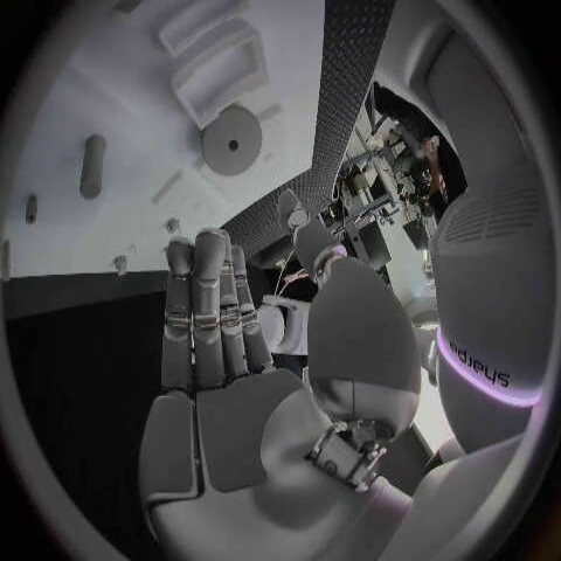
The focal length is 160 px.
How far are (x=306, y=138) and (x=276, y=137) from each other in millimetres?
56

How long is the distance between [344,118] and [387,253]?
1.127 metres

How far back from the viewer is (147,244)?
0.212m

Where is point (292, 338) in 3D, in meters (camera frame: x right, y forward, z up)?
(0.036, 0.327, -0.099)

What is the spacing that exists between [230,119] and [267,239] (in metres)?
0.509

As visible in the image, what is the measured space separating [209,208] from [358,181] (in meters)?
1.431

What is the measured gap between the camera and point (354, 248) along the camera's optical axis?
107.2cm

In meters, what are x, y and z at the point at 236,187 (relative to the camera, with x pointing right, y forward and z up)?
(-0.063, 0.231, 0.119)

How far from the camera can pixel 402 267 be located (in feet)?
8.144

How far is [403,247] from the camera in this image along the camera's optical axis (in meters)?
2.413

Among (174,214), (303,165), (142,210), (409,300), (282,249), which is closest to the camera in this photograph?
(142,210)

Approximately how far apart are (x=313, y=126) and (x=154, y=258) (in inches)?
13.37

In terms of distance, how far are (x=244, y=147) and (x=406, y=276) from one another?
3498 mm

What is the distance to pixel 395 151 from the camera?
5.628 feet

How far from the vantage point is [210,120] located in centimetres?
9.6

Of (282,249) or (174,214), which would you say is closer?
(174,214)

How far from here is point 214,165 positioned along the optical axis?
139 millimetres

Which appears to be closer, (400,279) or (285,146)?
(285,146)

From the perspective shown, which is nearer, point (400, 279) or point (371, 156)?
point (371, 156)

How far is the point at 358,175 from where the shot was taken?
119.2 centimetres

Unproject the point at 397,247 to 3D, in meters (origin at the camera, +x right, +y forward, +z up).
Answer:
(2.324, 2.454, 0.513)

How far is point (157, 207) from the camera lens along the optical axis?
0.534 ft

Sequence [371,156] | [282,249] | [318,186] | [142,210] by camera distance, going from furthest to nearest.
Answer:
1. [282,249]
2. [371,156]
3. [318,186]
4. [142,210]
